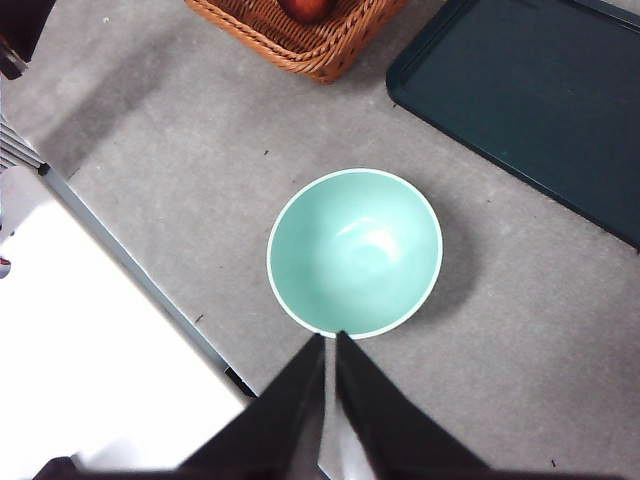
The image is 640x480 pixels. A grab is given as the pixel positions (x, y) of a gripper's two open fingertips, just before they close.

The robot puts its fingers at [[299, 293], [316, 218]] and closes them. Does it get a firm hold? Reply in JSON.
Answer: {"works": false, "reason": "too_narrow"}

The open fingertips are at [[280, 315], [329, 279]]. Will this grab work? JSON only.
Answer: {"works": true}

